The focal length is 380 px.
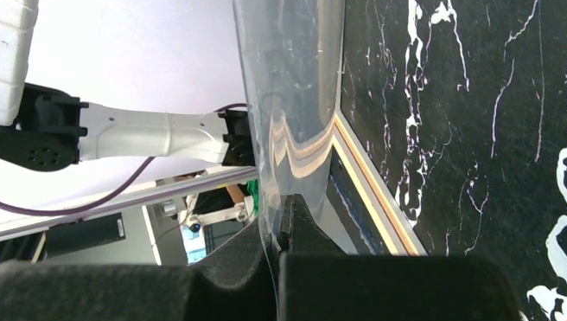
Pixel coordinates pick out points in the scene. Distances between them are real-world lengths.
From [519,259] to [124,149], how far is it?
475 millimetres

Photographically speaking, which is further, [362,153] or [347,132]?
[347,132]

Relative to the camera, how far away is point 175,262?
123.3 cm

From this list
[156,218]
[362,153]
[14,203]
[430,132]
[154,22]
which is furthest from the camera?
[156,218]

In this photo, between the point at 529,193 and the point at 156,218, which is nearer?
the point at 529,193

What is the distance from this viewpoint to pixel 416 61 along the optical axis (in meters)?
0.247

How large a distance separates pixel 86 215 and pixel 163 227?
10.29 inches

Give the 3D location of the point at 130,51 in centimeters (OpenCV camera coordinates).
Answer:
(-31.6, -22.5, 78.7)

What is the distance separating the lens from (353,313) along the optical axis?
0.031 m

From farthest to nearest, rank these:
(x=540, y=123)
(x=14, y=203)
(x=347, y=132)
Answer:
1. (x=14, y=203)
2. (x=347, y=132)
3. (x=540, y=123)

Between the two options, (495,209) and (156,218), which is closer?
(495,209)

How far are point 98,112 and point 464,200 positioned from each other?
452 millimetres

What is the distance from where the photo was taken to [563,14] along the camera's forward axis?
136 millimetres

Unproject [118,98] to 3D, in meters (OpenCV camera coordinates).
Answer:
(-0.358, -0.136, 0.834)

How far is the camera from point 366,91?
0.346 m

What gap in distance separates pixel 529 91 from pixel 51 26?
2.699ft

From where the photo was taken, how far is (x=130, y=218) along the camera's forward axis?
1134 mm

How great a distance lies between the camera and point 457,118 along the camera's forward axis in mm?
217

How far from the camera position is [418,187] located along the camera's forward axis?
28.6 cm

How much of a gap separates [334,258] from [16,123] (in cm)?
51.4

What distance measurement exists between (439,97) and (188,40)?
2.215 ft

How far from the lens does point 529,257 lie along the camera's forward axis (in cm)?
18.4

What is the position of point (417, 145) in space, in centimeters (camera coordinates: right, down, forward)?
(10.0, -1.1, 27.1)
